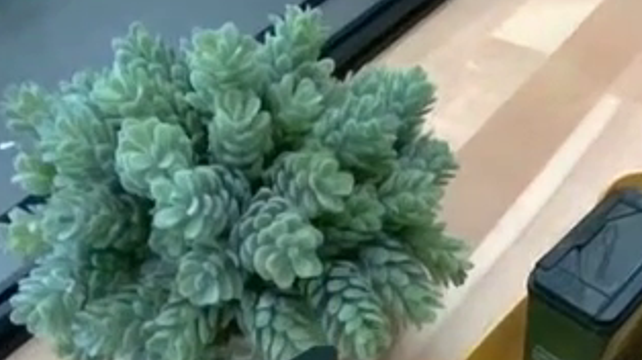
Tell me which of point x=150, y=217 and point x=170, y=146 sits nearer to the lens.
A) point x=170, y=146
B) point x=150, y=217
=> A
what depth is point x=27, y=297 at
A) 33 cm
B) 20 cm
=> B
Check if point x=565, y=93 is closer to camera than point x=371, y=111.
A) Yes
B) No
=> B
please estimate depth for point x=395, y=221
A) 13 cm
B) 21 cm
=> B
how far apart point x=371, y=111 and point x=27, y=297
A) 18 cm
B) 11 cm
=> B
